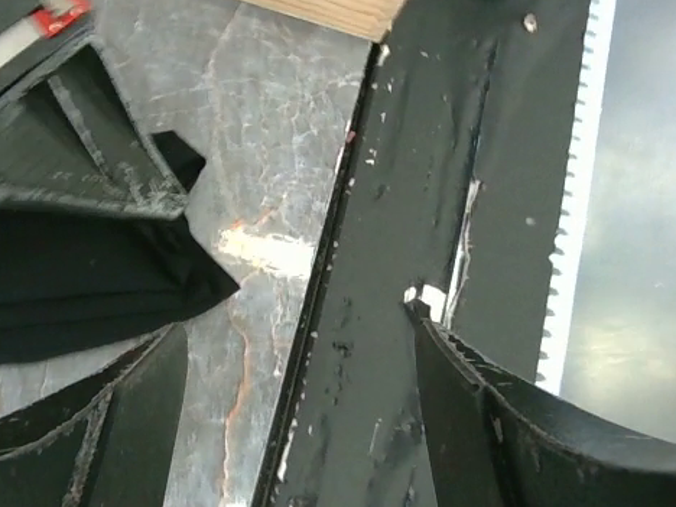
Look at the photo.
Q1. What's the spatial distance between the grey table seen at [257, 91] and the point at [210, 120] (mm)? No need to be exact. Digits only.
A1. 28

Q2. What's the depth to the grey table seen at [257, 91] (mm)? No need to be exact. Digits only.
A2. 276

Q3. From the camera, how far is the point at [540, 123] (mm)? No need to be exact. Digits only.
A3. 308

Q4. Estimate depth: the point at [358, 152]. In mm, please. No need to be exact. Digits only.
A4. 284

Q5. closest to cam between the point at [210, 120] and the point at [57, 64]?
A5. point at [57, 64]

